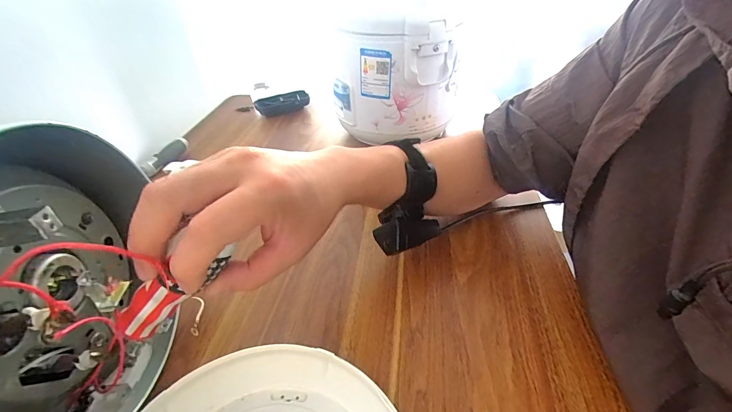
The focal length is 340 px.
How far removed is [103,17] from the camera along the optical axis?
552mm

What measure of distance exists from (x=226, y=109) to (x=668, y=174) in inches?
28.67

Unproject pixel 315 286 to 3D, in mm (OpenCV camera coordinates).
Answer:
(-53, 84, 350)

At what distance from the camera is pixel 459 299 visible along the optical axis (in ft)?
1.070

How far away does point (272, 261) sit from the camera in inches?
8.70

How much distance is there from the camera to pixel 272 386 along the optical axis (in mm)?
266

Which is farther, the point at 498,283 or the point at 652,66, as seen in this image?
the point at 498,283

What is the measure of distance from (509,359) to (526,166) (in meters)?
0.178

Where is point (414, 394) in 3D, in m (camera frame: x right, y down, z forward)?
(0.038, 0.147, 0.262)

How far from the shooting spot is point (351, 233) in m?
0.402

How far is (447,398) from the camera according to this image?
0.259m

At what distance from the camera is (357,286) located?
1.133 feet

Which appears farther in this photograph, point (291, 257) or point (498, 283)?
point (498, 283)

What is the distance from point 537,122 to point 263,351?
0.314 metres

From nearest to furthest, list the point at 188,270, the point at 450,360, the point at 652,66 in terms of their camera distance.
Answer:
the point at 188,270 < the point at 652,66 < the point at 450,360

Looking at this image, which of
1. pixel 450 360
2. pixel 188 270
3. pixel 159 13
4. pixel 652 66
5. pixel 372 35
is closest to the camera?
pixel 188 270

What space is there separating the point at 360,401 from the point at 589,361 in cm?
19.1

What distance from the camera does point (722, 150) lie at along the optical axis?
197mm

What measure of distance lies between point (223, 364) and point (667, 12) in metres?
0.406

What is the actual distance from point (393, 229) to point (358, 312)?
88 mm

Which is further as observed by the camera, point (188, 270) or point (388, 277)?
point (388, 277)

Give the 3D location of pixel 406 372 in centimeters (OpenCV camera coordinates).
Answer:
(3.4, 13.7, 27.5)

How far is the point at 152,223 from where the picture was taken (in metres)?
0.170
